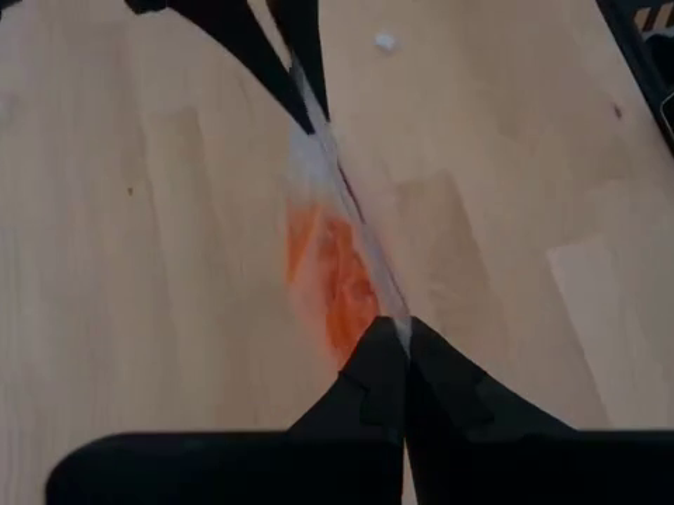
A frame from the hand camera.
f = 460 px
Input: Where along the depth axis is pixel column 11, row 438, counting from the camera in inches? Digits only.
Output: 12.0
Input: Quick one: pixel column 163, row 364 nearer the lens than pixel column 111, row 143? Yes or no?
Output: Yes
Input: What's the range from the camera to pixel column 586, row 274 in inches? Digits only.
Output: 11.9
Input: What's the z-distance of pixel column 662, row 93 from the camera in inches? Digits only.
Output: 13.0
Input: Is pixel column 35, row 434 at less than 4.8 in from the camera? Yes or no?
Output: No
